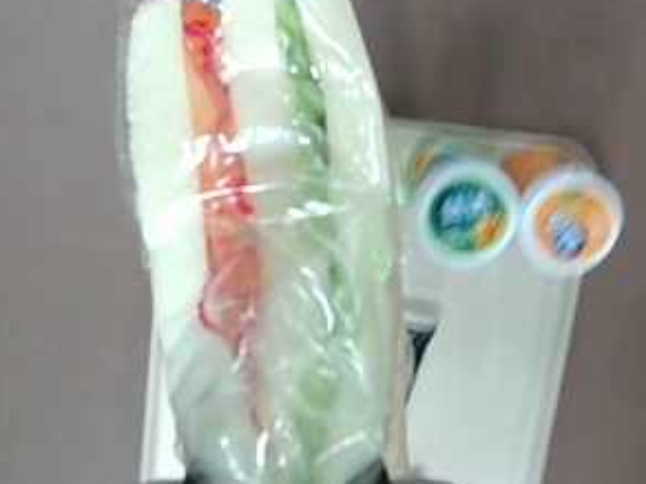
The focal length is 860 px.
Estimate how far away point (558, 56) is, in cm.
52.0
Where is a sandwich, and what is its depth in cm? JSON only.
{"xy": [259, 149], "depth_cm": 15.2}
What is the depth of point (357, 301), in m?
0.142
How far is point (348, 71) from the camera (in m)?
0.166
